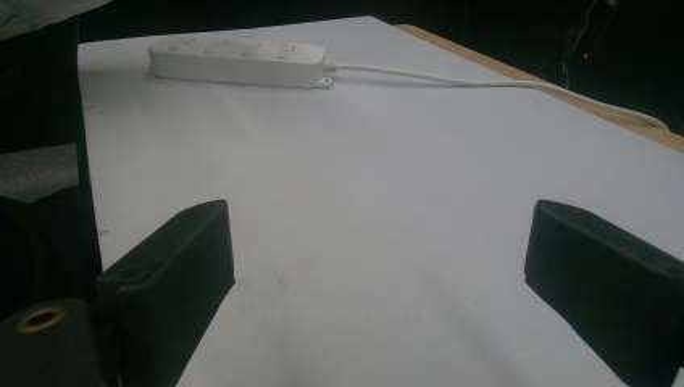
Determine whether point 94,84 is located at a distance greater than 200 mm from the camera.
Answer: yes
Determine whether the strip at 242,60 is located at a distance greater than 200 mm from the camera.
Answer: yes
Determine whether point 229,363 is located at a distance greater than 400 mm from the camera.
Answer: no
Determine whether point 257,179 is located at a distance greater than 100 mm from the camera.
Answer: yes
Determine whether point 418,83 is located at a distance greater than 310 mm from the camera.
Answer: yes
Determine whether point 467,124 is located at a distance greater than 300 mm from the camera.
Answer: yes
